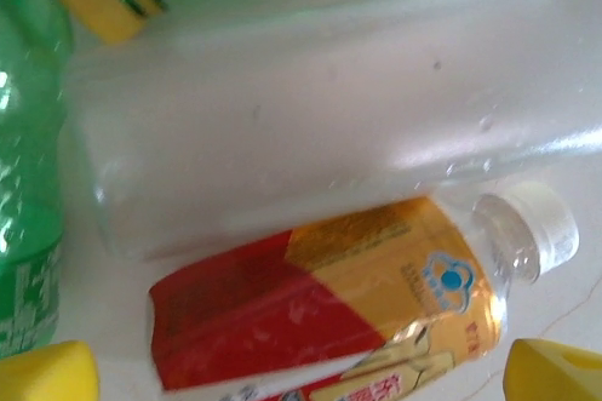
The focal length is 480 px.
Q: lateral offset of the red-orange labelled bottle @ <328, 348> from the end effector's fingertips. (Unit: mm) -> 7 millimetres right
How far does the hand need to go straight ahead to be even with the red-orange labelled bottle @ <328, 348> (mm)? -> Around 22 millimetres
